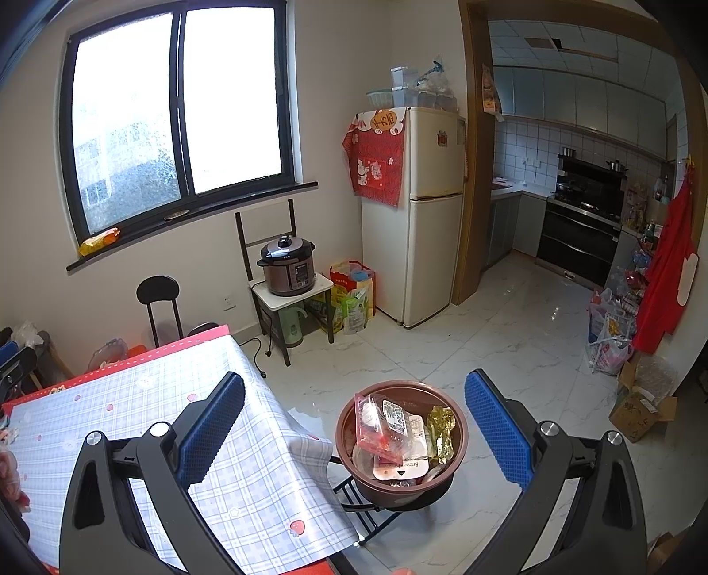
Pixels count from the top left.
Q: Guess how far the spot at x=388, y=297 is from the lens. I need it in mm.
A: 1846
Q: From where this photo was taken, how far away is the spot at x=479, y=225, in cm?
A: 177.4
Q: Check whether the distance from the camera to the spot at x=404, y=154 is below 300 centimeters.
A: yes
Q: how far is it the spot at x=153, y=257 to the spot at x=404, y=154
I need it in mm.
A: 1445
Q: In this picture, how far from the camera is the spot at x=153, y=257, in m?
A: 1.172
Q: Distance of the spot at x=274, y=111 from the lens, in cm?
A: 139.0
